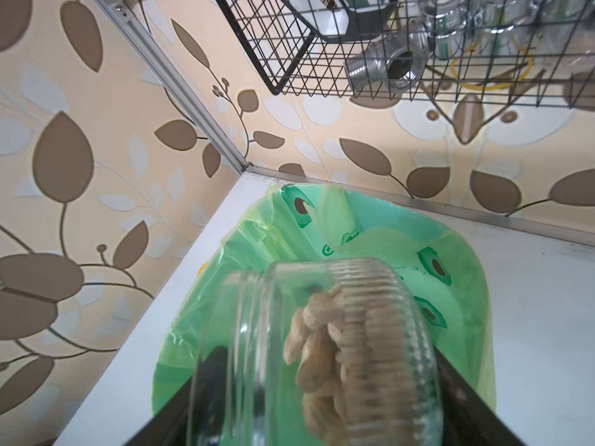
[request] How far from the camera would you say the surface at column 259, row 150 is? Measure in inches. Just the number.
[reply] 25.9
[request] depth of the surface at column 539, row 55
Measure in inches. Just the number.
[reply] 4.6
[request] Report the point-to-point distance between the surface at column 373, row 30 and the surface at column 466, row 15. Measure in inches. Just the number.
[reply] 2.4
[request] Which is farther away in this picture, the surface at column 456, row 22 or the surface at column 494, row 181?
[reply] surface at column 494, row 181
[request] Which is at a greater distance from the camera, the surface at column 466, row 15 or the surface at column 375, row 19?
[reply] surface at column 375, row 19
[request] distance camera the surface at column 373, row 30
Measure in inches. Just the number.
[reply] 6.6
[request] Could you work out the distance between the surface at column 375, row 19 and the surface at column 539, row 55? Measure in inches. Just the number.
[reply] 3.8
